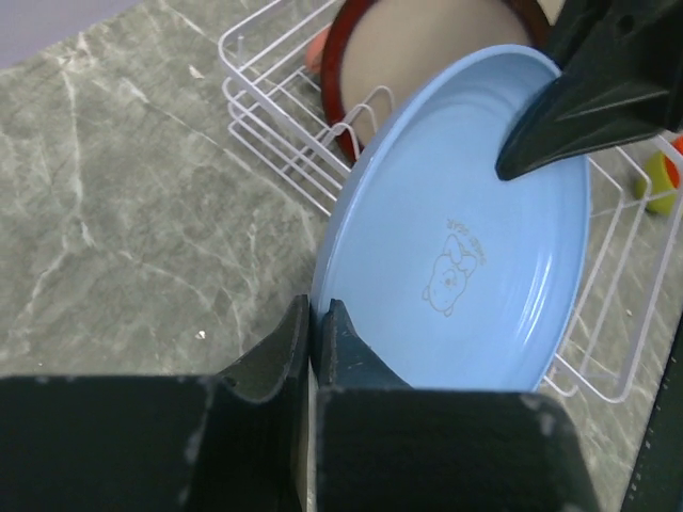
which farther the spot at (207, 147) or the spot at (557, 270): The spot at (207, 147).
estimated depth of the spot at (242, 56): 430 mm.
distance from camera to the plate at pixel (470, 267): 219 mm.
the spot at (24, 30) depth estimate: 356 mm.
front-most of the spot at (524, 227), the spot at (502, 465): The spot at (502, 465).
